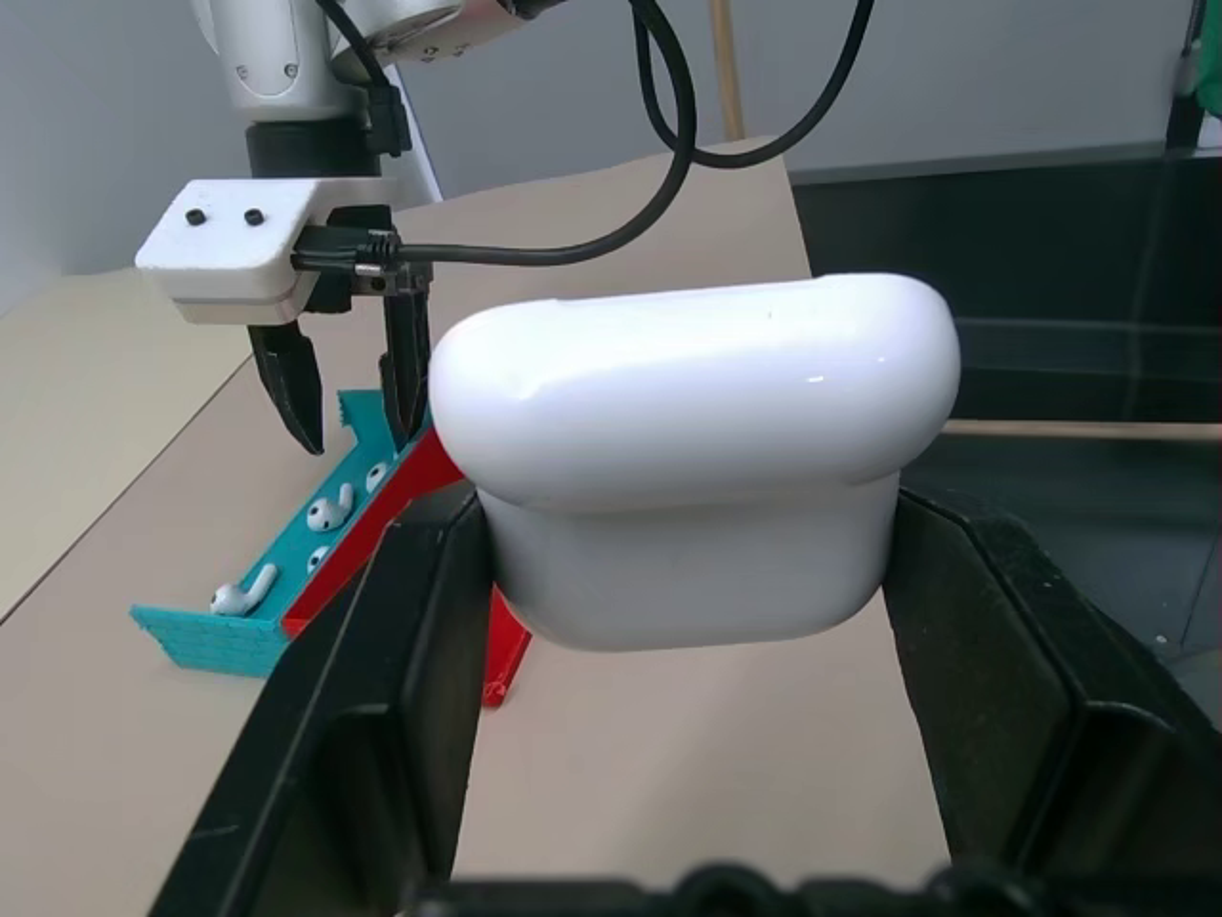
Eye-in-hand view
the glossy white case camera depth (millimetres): 73
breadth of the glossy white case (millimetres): 44
